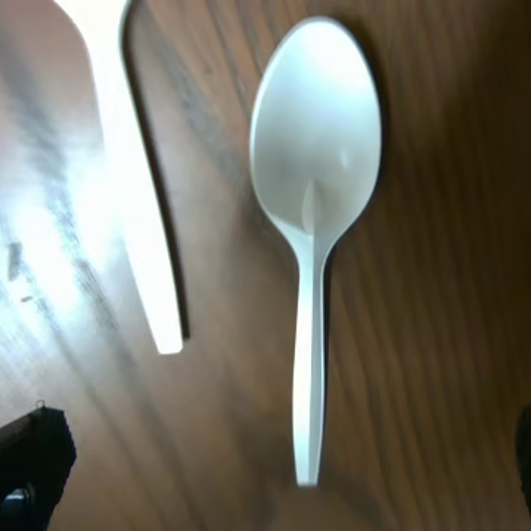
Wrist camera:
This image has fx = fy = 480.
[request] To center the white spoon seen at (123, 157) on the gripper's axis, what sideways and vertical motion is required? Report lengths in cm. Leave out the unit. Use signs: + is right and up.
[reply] -5.0, 3.8
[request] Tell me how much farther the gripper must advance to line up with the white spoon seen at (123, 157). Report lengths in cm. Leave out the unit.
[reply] 7.4
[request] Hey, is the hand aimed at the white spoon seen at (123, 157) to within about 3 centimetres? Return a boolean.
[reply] false
